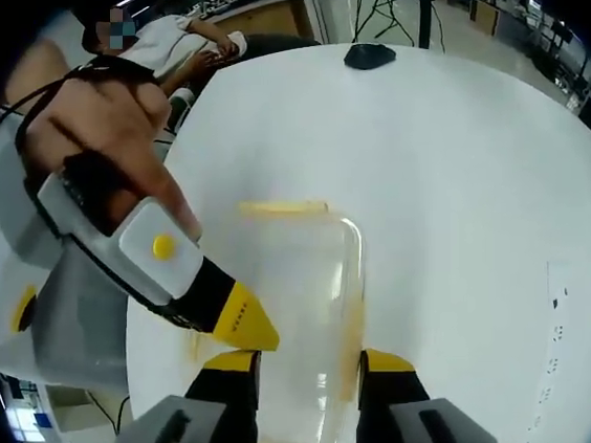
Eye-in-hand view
1. what is distance of the spot at pixel (x=436, y=381) to the camera
Answer in centimeters. Roughly is fine.
13
2. Compute the depth of the spot at pixel (x=154, y=184) in camera coordinates. Answer in centimeters. Roughly is fine.
7
3. For the spot at pixel (x=297, y=346) and the spot at pixel (x=201, y=248), whose distance to the camera is larger?
spot at pixel (x=201, y=248)
4. Roughly how far is the spot at pixel (x=436, y=381) from the spot at pixel (x=435, y=341) in the actual scene (centimeters)? Roughly is fine.
4
